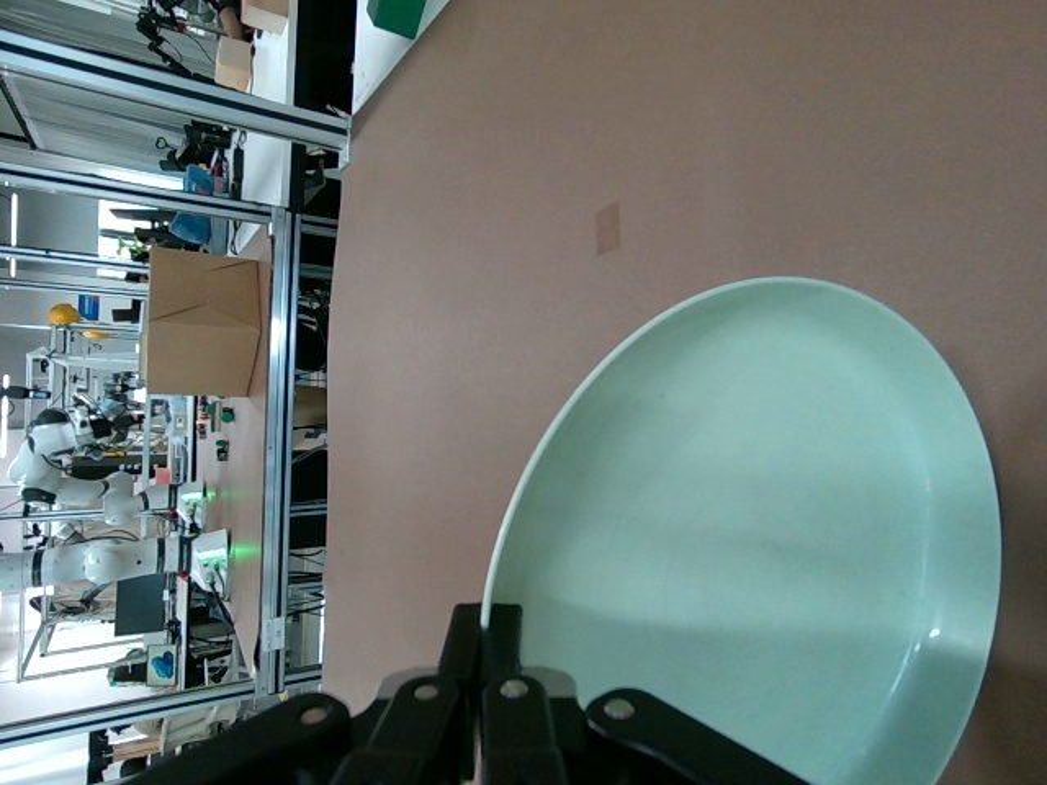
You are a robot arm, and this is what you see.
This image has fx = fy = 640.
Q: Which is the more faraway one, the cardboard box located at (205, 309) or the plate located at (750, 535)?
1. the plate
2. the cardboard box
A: 2. the cardboard box
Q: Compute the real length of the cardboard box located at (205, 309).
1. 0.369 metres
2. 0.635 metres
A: 1. 0.369 metres
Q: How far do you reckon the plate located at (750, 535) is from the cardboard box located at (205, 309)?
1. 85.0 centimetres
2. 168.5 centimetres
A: 2. 168.5 centimetres
